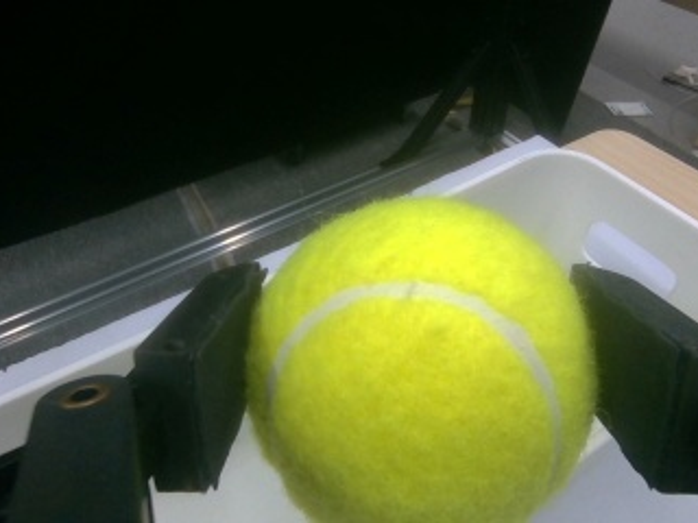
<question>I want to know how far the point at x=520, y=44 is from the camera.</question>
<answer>122.9cm</answer>
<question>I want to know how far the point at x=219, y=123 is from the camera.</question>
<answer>113.5cm</answer>
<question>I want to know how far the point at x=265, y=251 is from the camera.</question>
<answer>120.3cm</answer>
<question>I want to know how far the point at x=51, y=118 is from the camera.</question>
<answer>95.1cm</answer>
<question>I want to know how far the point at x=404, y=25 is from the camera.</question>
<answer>116.9cm</answer>
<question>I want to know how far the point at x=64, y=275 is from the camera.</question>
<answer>117.0cm</answer>
